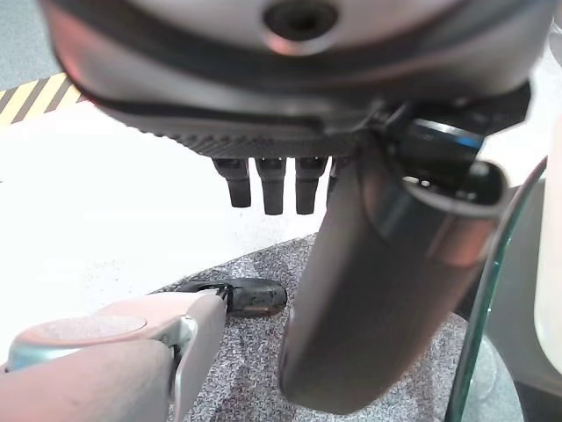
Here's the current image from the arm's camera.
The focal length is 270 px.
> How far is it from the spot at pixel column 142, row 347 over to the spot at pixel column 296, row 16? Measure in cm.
15.4 cm.
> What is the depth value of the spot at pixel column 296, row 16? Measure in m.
0.048 m.
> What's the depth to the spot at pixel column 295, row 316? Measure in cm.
10.4 cm.
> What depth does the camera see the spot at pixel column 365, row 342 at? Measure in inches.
3.2 in.
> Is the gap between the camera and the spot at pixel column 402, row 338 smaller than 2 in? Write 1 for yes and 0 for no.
0
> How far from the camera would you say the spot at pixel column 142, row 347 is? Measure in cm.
13.5 cm.
